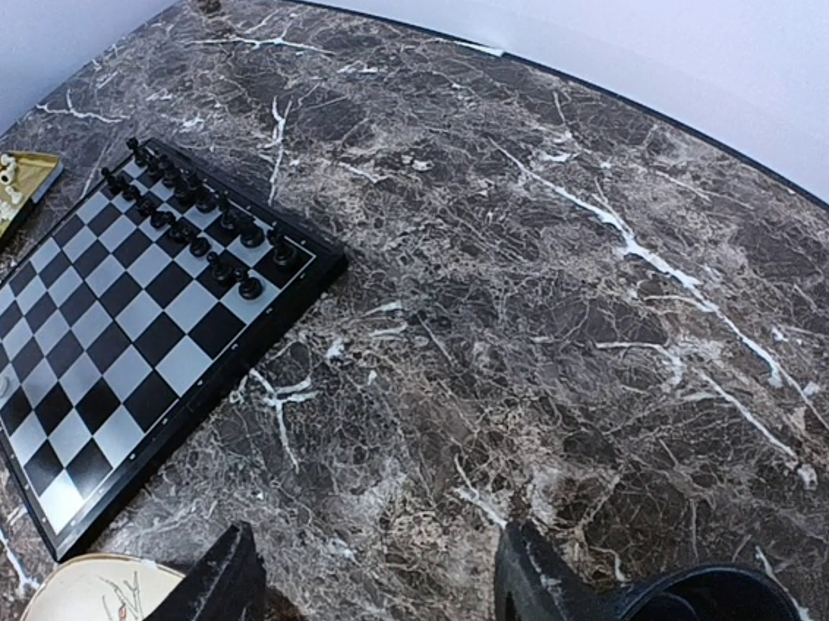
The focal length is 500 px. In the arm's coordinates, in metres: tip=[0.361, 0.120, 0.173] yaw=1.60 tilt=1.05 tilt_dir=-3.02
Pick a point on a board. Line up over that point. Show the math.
Board: pixel (116, 331)
Spot straight below the gripper: (433, 573)
Error right in the image ≈ -0.218 m
Error up in the image ≈ 0.151 m
Image right, in the arm's axes = (cos(yaw), sin(yaw)) = (cos(1.60), sin(1.60)) = (-0.029, 1.000)
Image up, in the arm's axes = (-sin(yaw), cos(yaw)) = (-1.000, -0.029)
Move = error right · image right + error up · image up = -0.218 · (-0.029, 1.000) + 0.151 · (-1.000, -0.029) = (-0.145, -0.222) m
Goal = tip + move = (0.361, 0.120) + (-0.145, -0.222) = (0.216, -0.102) m
Length of the move = √((-0.145)² + (-0.222)²) = 0.265 m
Lined up before the move (within 0.02 m)? 0.265 ≥ 0.02, so no
